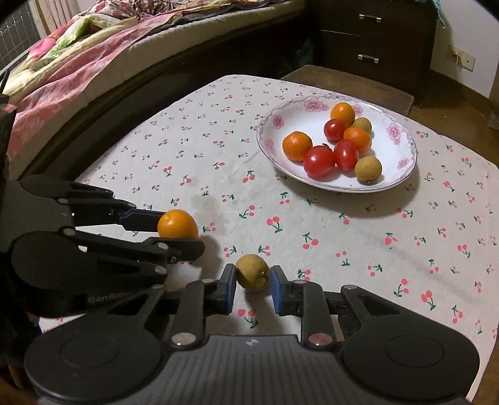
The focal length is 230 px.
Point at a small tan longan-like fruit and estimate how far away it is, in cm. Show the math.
Pixel: (252, 272)
Opposite edges: (252, 253), (252, 291)
Size in the image = 291 - 253 = 38 px
Actual size: about 2.5 cm
Distance = focal length * actual size / size in the image = 230 * 2.5 / 38 = 15.1 cm
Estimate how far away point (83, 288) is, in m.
0.077
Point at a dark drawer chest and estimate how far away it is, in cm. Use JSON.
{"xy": [370, 37], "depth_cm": 64.8}
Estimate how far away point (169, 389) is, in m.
0.038
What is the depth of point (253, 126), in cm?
31.7
